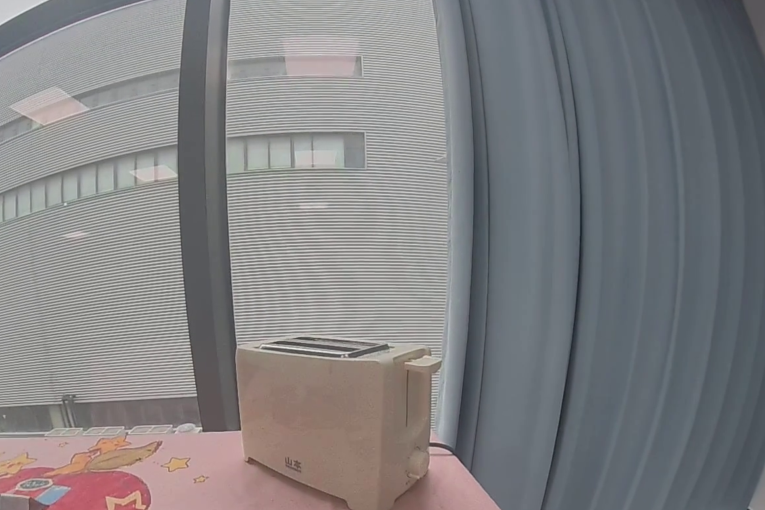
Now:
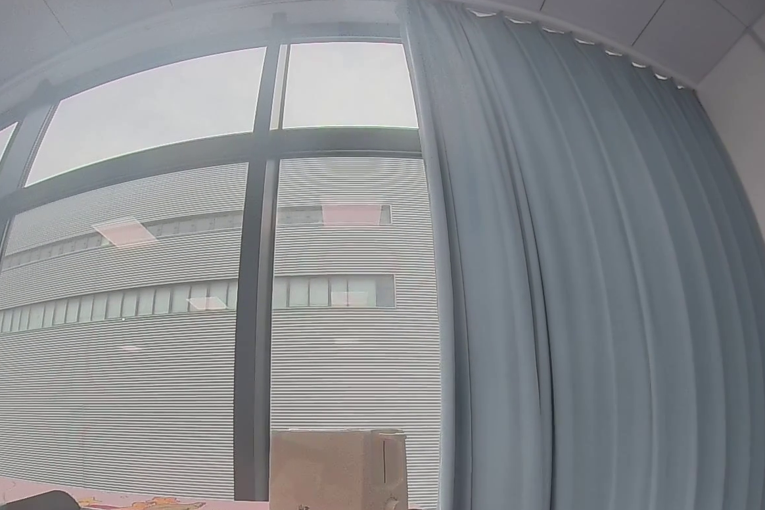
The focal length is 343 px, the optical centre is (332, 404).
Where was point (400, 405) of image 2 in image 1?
[392, 292]
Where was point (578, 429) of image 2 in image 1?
[599, 337]
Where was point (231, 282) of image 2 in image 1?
[177, 147]
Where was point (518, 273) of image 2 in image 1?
[559, 140]
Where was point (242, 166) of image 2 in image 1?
out of view
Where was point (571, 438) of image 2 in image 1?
[592, 347]
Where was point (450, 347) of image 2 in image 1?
[465, 225]
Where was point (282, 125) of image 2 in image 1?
out of view
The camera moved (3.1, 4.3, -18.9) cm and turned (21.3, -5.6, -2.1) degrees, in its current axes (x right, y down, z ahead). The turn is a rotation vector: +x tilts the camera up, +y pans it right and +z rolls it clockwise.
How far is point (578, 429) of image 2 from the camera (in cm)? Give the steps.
In image 1: (599, 337)
Lens distortion: too large to triangulate
Depth by eye ≈ 81.0 cm
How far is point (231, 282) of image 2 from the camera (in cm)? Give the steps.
In image 1: (177, 147)
Lens distortion: too large to triangulate
Depth by eye ≈ 117.1 cm
